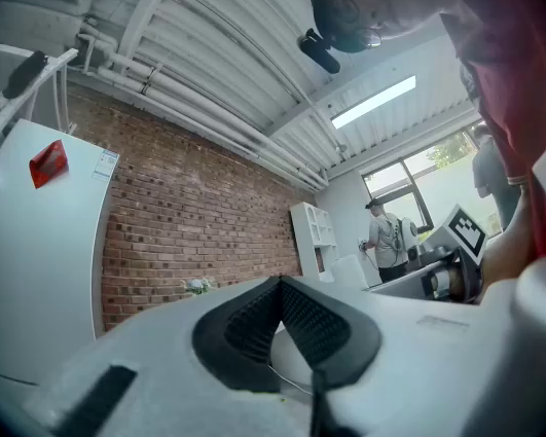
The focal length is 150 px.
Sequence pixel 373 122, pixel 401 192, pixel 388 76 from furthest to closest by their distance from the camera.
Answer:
pixel 401 192, pixel 373 122, pixel 388 76

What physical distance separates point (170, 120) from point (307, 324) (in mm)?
1949

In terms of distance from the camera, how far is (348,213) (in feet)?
9.435

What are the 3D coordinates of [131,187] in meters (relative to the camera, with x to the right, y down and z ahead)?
(-1.063, -0.207, 0.912)

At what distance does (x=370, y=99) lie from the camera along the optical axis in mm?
1242

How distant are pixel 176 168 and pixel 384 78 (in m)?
2.629

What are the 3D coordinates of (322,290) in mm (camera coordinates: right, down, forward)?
(30, 45, 91)

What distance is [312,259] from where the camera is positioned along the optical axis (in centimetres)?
203.0

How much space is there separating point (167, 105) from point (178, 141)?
37.1cm

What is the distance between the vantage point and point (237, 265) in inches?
57.31

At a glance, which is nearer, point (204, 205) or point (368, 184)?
point (204, 205)

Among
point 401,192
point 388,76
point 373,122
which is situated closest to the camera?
point 388,76

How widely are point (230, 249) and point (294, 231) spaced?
3.898ft

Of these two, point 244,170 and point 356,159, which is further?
point 356,159

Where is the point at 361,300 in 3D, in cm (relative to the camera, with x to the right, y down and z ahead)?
(4.8, 4.6, 7.5)

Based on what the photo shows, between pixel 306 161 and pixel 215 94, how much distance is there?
2000 millimetres

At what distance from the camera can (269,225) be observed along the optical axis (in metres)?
2.011

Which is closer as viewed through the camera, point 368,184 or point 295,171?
point 295,171

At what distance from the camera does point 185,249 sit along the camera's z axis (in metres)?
1.137

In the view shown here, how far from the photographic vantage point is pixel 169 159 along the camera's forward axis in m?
1.203

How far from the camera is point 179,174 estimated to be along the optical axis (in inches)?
49.39

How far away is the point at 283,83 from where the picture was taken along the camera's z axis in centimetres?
140.0

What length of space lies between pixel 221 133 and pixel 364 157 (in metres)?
2.697
